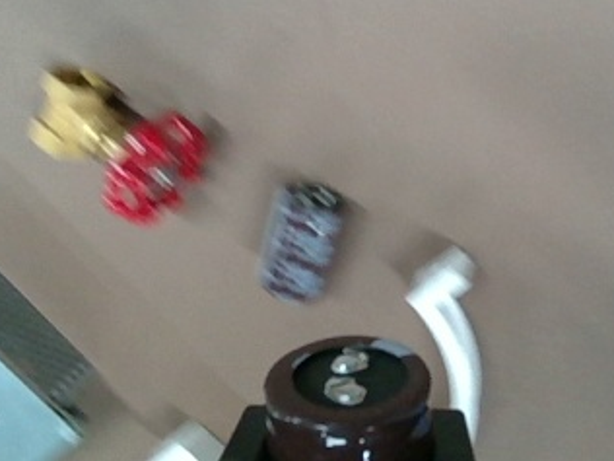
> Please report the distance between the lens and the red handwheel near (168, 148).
0.307 m
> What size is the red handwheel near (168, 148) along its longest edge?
0.048 m
